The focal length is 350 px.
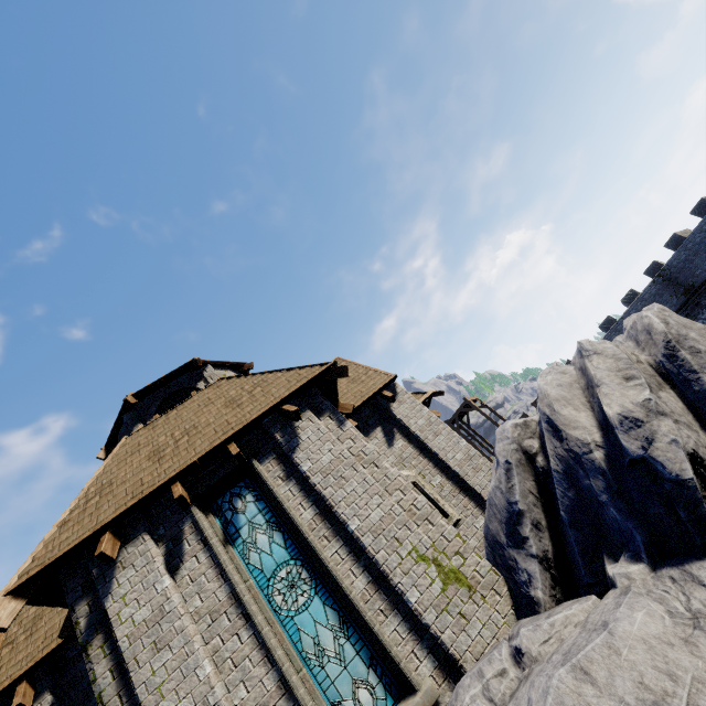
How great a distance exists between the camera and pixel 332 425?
26.5 ft

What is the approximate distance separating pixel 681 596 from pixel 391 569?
3879 mm

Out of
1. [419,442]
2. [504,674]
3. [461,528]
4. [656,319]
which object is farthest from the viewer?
[419,442]

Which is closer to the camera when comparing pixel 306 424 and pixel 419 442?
pixel 306 424

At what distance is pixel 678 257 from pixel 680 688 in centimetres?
3229

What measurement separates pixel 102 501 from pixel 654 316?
1118 cm

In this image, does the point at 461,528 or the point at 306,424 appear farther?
the point at 461,528

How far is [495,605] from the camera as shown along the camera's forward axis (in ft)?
19.6

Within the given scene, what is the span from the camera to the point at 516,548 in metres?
6.10

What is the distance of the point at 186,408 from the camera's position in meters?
9.80

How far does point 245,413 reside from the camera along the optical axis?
8.12 metres

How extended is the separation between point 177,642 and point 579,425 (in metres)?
7.51

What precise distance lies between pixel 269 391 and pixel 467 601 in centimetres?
578

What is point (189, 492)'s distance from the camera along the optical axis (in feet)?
23.3

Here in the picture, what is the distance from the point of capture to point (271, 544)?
22.2 ft

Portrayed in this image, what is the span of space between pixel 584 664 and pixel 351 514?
390cm

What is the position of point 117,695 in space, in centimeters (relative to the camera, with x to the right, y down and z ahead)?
(-359, 522, 538)

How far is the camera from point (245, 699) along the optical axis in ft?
17.5

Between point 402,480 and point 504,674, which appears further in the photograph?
point 402,480

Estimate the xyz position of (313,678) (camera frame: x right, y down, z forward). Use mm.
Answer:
(-620, 5158, 5586)

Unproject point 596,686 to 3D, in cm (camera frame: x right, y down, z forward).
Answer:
(238, 327, 346)

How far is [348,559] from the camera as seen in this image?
6434 mm

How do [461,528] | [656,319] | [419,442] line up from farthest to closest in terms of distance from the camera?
1. [419,442]
2. [461,528]
3. [656,319]
